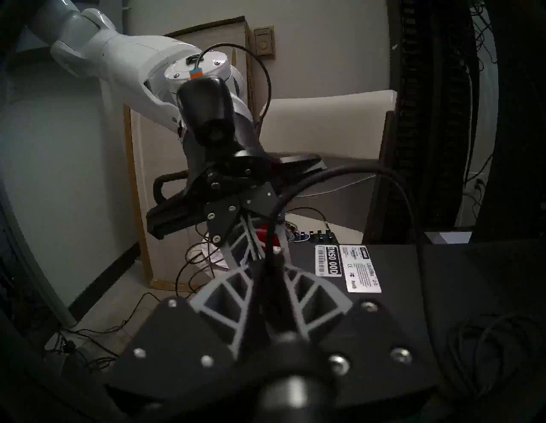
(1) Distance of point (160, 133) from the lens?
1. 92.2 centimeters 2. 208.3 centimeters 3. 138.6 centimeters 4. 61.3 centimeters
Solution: 1.
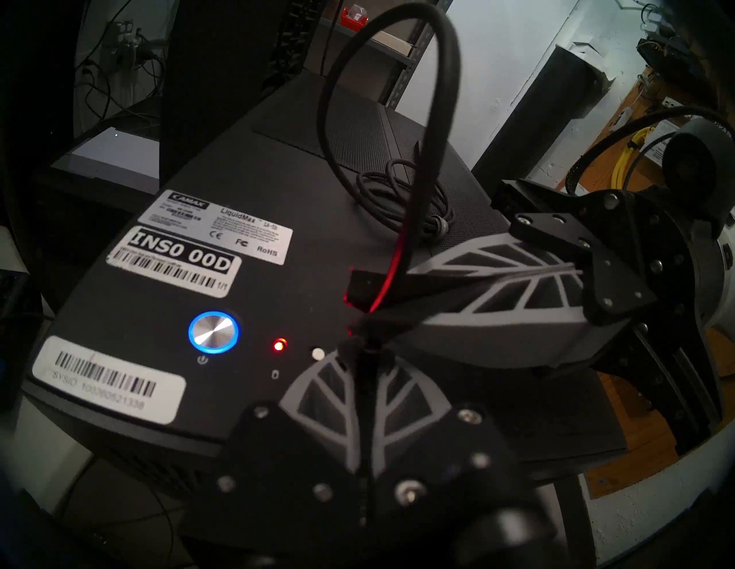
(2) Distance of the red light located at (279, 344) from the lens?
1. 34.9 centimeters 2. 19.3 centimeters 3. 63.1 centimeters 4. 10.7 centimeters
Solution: 4.
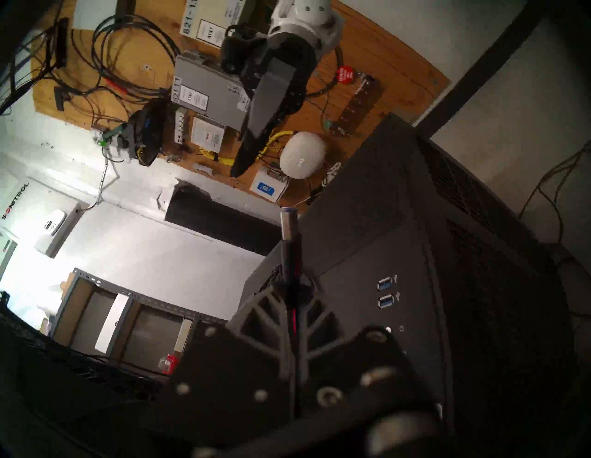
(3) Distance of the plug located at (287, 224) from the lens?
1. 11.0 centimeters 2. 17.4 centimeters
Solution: 1.
